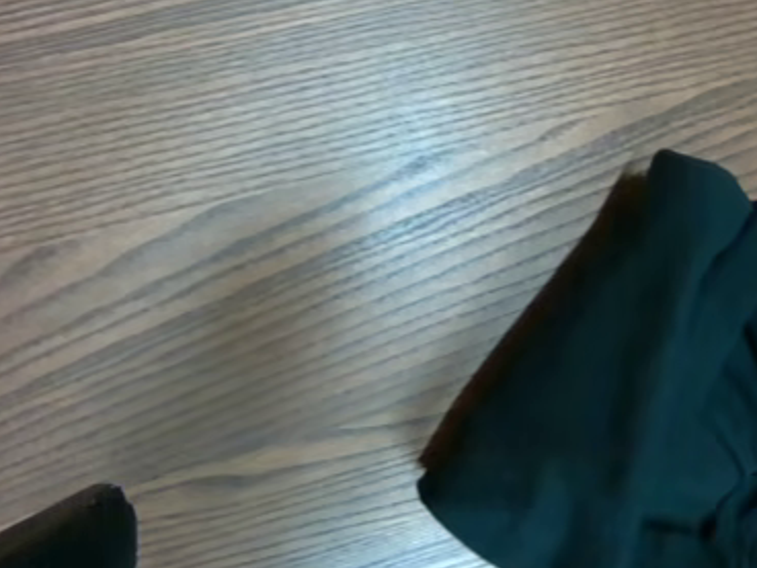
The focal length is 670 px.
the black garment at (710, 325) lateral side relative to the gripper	Right.
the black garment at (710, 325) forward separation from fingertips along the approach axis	176 millimeters.
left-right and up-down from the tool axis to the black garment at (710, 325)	Right: 108 millimeters and down: 66 millimeters.
